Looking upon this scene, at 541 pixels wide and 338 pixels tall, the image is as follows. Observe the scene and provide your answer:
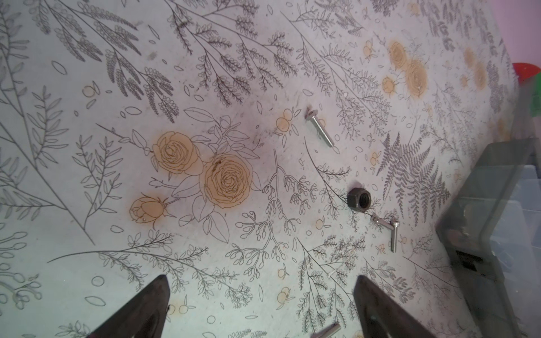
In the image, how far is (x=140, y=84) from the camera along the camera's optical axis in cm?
12.3

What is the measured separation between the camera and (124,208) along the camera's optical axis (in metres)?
0.121

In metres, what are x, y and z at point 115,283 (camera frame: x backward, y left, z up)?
(-0.119, 0.094, -0.064)

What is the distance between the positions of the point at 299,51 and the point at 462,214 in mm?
281

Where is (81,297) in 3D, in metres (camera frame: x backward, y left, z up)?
(-0.113, 0.110, -0.068)

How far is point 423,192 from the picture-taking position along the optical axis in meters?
0.245

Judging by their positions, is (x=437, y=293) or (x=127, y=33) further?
(x=437, y=293)

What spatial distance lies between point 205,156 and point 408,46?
26.8 cm

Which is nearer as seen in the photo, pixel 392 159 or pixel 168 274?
pixel 168 274

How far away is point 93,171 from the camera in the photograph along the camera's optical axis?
0.375 ft

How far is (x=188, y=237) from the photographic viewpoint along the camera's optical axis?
0.446 ft

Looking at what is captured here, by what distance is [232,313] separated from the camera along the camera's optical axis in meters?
0.149

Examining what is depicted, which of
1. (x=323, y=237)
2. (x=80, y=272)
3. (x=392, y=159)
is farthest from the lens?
(x=392, y=159)

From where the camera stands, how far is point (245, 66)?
0.491 feet

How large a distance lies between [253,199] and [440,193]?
0.274m

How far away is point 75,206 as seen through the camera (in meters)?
0.111

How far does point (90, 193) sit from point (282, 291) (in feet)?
0.512
